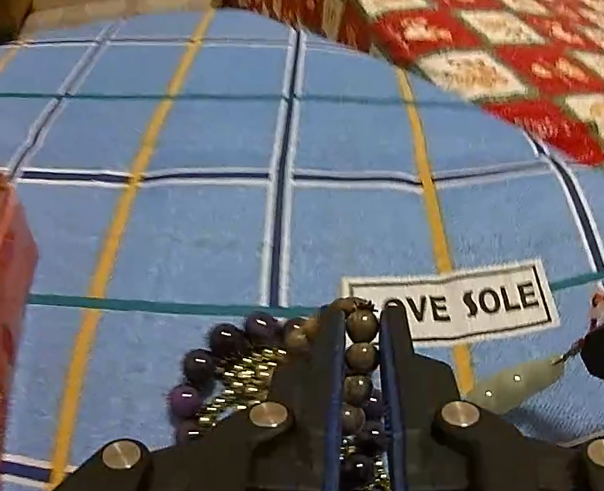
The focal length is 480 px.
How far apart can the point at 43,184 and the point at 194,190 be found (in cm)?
8.8

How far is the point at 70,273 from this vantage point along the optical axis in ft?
0.670

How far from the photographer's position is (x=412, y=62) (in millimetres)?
424

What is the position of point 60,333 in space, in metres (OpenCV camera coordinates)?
(-0.104, 0.039, 0.183)

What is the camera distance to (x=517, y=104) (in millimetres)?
355

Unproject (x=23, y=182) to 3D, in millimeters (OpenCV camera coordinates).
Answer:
(-158, -31, 235)

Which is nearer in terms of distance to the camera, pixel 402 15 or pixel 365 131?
pixel 365 131

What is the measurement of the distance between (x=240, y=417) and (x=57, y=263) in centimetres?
16.3

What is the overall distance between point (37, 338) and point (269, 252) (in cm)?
11.3

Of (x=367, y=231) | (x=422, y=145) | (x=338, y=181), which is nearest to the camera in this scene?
(x=367, y=231)

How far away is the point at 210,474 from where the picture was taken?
70 mm

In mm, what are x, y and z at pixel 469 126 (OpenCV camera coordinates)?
(106, -75, 285)

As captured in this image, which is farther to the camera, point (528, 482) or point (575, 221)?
point (575, 221)

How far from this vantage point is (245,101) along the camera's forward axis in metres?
0.292

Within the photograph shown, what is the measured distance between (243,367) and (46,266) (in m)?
0.110

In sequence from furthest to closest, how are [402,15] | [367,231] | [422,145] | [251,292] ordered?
[402,15] > [422,145] > [367,231] > [251,292]

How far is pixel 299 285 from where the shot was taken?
21.1 cm

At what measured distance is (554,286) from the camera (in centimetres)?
20.2

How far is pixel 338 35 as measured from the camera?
1.963 feet

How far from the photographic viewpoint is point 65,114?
274mm

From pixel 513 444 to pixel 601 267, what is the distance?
174mm

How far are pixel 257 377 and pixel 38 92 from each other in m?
0.256
